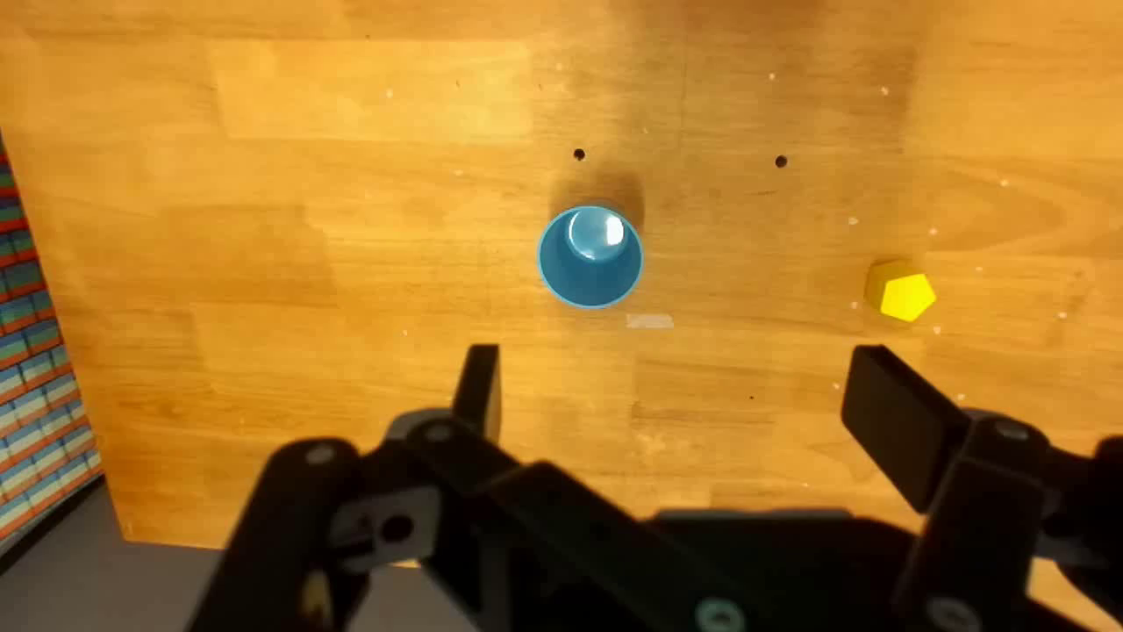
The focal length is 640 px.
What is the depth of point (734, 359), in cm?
59.2
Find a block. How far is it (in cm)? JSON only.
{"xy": [898, 288], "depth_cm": 51.7}
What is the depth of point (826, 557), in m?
0.087
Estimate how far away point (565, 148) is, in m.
0.542
